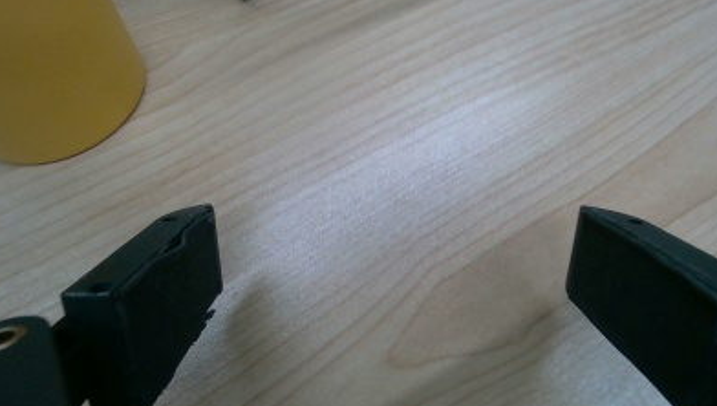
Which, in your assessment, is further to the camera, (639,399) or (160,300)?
(639,399)

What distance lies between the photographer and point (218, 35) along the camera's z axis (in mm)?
149

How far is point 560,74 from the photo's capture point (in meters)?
0.139

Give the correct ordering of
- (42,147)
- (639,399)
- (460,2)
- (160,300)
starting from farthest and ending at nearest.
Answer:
(460,2) > (42,147) > (639,399) > (160,300)

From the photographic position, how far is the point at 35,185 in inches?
4.80

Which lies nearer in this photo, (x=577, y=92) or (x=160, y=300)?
(x=160, y=300)

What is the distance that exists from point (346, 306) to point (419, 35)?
10.3 cm

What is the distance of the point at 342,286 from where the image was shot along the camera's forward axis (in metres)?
0.107

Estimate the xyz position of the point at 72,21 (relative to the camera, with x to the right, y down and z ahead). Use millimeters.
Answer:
(-74, -47, 101)

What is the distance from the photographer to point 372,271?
10.9 centimetres

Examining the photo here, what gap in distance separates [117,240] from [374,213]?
7.5cm

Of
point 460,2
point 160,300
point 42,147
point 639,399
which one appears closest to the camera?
point 160,300

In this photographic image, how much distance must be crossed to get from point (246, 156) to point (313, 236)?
36 millimetres

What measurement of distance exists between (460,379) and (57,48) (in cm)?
13.1

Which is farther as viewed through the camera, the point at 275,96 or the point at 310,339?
the point at 275,96

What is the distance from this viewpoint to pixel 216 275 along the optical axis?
0.088 metres

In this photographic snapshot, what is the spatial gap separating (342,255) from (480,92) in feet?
0.242

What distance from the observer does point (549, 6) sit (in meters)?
0.154

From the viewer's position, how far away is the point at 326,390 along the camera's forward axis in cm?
9.6

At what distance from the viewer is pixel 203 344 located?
0.101 m

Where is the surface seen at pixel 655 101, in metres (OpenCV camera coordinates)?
(0.100, -0.034, 0.133)

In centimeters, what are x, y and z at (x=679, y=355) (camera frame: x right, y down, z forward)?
(5.2, 2.5, 6.5)
